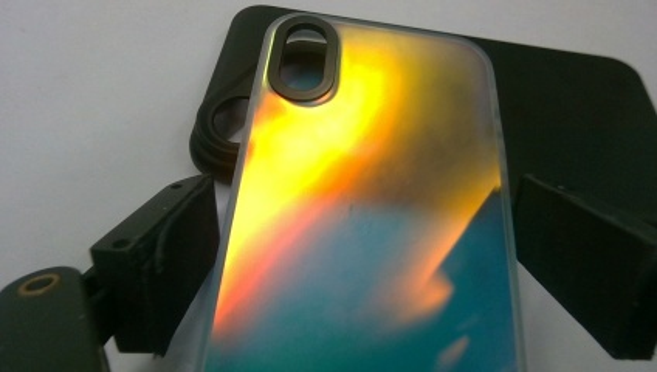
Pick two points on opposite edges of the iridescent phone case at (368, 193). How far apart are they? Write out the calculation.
Real size ≈ 6.6 cm
Opposite edges: (233, 193), (507, 193)
Apparent size = 507 - 233 = 274 px
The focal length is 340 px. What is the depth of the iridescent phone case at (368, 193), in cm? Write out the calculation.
Depth = focal length × real size / apparent size = 340 × 6.6 / 274 = 8.2 cm
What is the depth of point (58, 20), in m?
0.135
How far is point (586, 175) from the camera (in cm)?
10.9
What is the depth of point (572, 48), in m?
0.153
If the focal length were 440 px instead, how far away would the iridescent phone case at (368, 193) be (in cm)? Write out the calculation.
Depth = focal length × real size / apparent size = 440 × 6.6 / 274 = 10.6 cm
